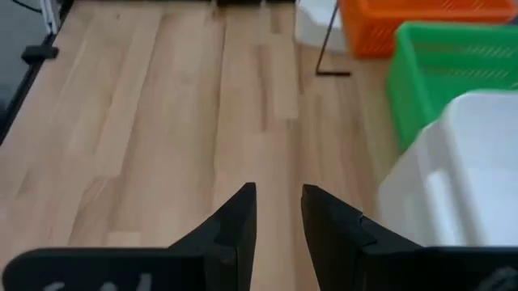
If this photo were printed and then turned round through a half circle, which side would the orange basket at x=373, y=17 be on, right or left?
Left

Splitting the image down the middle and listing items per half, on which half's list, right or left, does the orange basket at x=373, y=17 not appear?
Left

